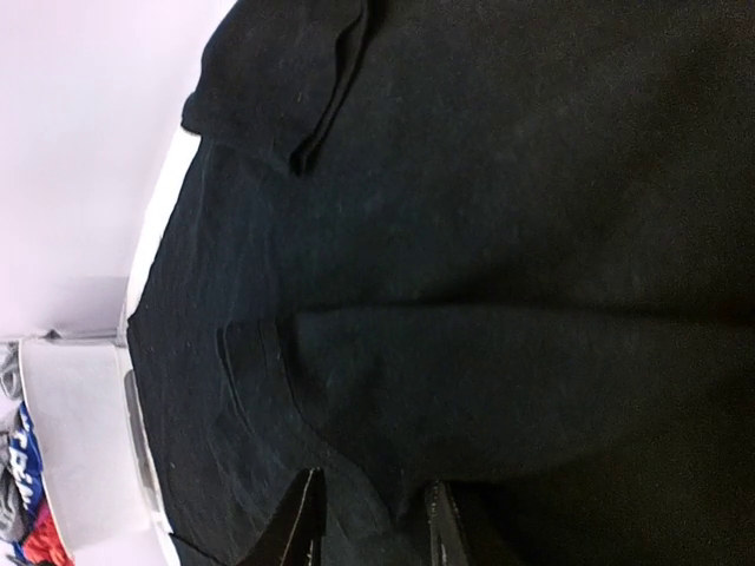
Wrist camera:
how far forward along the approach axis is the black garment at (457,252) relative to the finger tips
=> Roughly 2.2 centimeters.
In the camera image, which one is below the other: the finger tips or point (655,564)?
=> Point (655,564).
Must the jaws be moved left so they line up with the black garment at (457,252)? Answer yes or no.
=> no
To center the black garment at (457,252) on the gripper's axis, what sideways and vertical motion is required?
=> 1.9 centimeters right and 5.4 centimeters up.
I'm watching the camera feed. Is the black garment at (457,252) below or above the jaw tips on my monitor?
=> Above.
